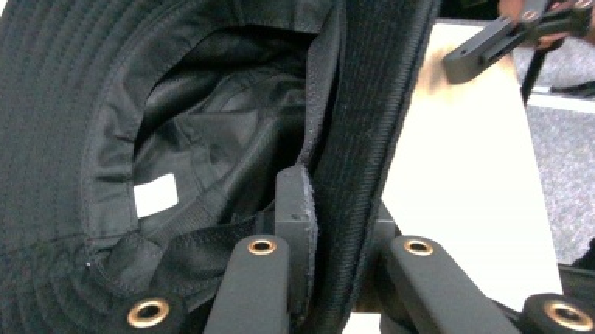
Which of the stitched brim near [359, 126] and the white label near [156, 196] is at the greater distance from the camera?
white label
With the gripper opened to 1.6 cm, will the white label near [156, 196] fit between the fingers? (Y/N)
N.
